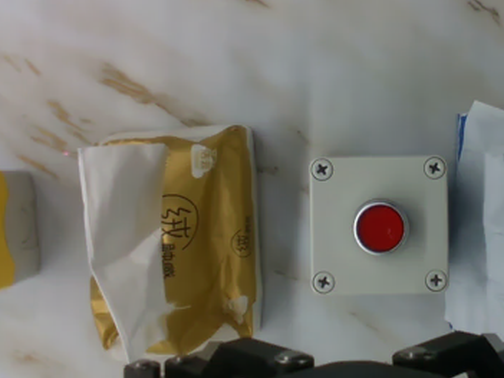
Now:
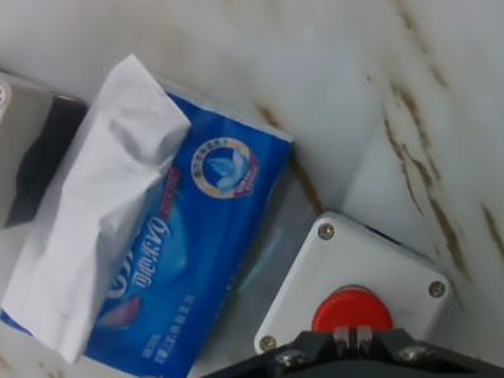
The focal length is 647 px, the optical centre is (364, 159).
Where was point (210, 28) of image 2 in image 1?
[496, 58]
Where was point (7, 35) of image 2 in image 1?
[342, 130]
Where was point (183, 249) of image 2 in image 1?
out of view
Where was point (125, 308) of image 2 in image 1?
out of view
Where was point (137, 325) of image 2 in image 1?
out of view
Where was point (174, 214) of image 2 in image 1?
out of view
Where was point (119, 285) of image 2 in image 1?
out of view
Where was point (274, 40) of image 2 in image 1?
out of view
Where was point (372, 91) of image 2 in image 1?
out of view
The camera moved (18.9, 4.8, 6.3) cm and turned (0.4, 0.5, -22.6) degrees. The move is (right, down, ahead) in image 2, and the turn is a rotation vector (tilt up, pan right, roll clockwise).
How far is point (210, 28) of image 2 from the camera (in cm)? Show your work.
Same point in image 1: (496, 58)
Lens distortion: small
With the camera's turn undone = (496, 58) rotated by (-0.4, -0.5, 22.6) degrees = (518, 120)
Shift in x = 518 - 210 = 308 px
Pixels from centre = 518 - 364 = 154 px
Depth = (focal length * move right - pixels from centre * move ahead) / shift = (647 * 18.9 - 154 * 6.3) / 308 = (12228.3 - 970.2) / 308 = 11258.1 / 308 = 36.6 cm
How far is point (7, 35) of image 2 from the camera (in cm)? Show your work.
Same point in image 1: (342, 130)
Lens distortion: small
With the camera's turn undone = (342, 130) rotated by (-0.4, -0.5, 22.6) degrees = (348, 127)
Shift in x = 348 - 7 = 341 px
Pixels from centre = 348 - 364 = -16 px
Depth = (focal length * move right - pixels from centre * move ahead) / shift = (647 * 18.9 - (-16) * 6.3) / 341 = (12228.3 - (-100.8)) / 341 = 12329.1 / 341 = 36.2 cm
